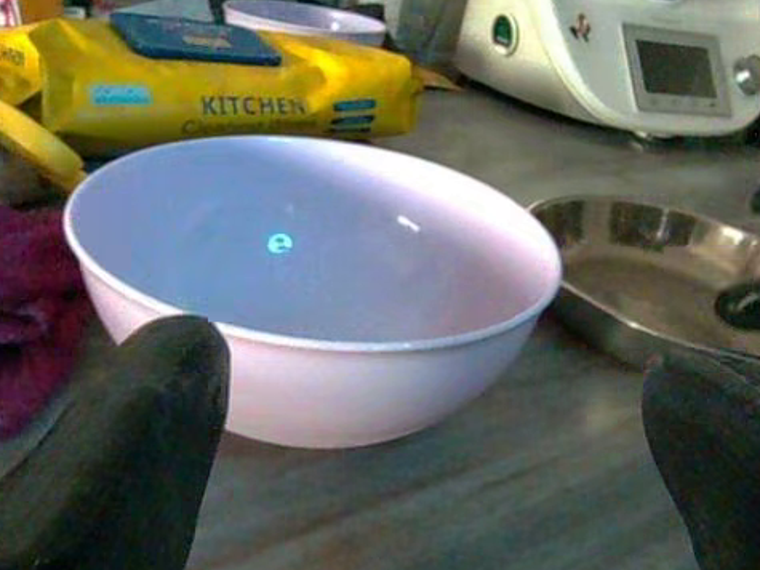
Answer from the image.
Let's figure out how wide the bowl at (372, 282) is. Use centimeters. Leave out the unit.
11.2

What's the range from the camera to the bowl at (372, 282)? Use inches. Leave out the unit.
9.9

